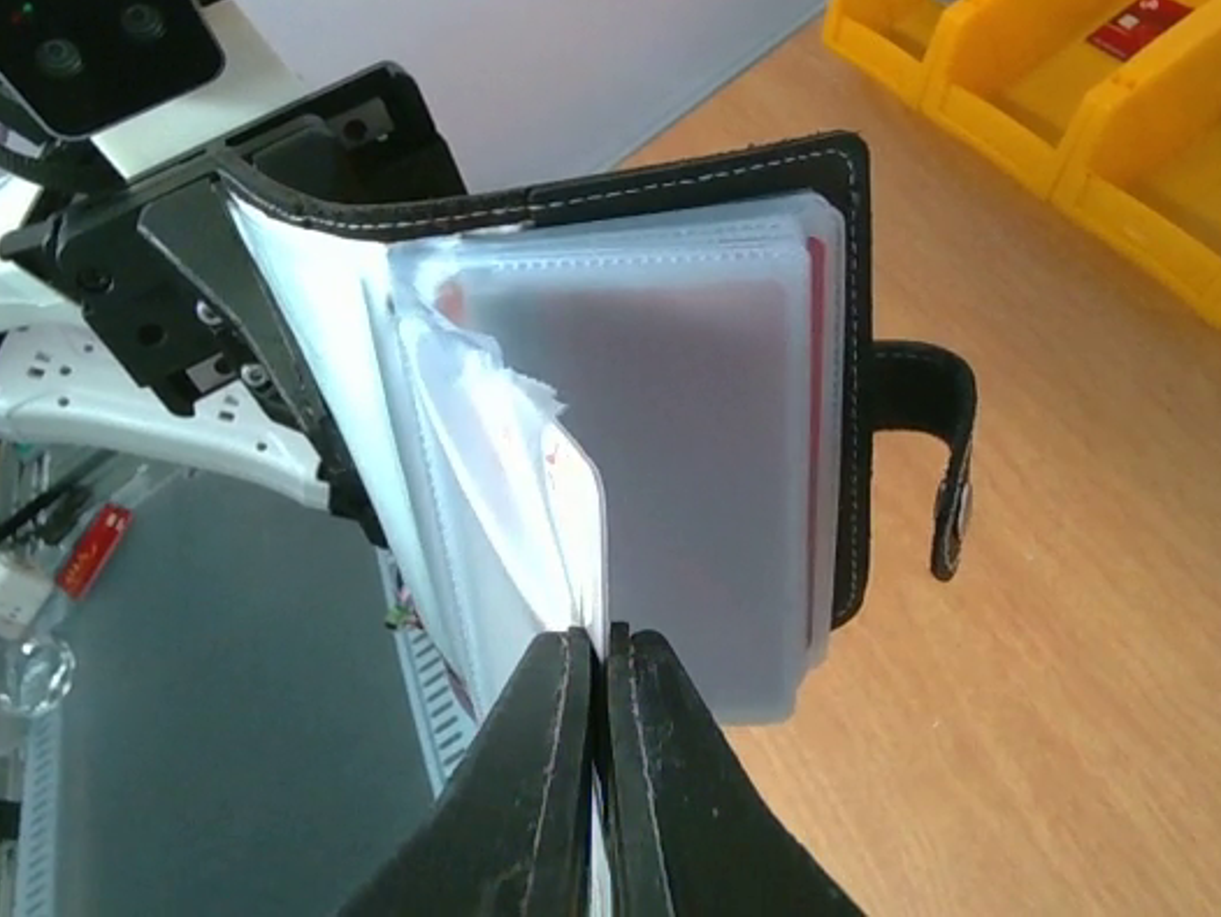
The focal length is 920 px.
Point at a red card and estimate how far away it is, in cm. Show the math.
Pixel: (1150, 12)
Opposite edges: (1105, 50), (1170, 0)
Size in pixels = √((1170 − 1105)² + (50 − 0)²) = 82 px
Actual size ≈ 5.0 cm
Depth = focal length × actual size / size in pixels = 920 × 5.0 / 82 = 56.1 cm
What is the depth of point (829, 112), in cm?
69.3
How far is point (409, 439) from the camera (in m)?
0.153
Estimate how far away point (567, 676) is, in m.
0.079
